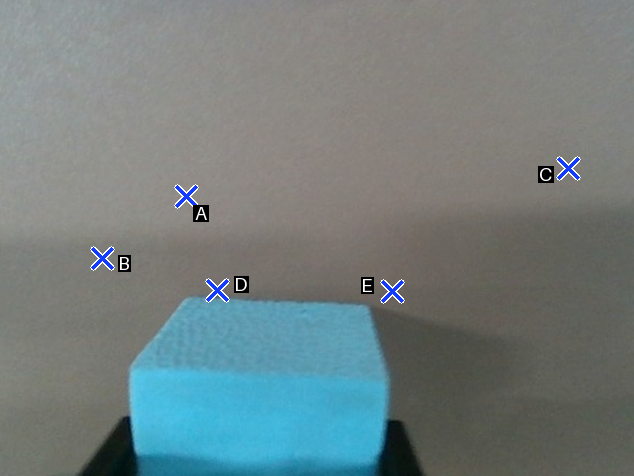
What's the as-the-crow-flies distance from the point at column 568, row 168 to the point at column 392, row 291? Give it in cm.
6
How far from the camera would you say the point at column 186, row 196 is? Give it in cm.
17
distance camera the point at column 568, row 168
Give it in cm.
17
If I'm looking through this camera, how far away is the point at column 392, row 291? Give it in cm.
18
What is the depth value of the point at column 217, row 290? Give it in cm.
18
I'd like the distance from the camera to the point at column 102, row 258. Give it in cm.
18
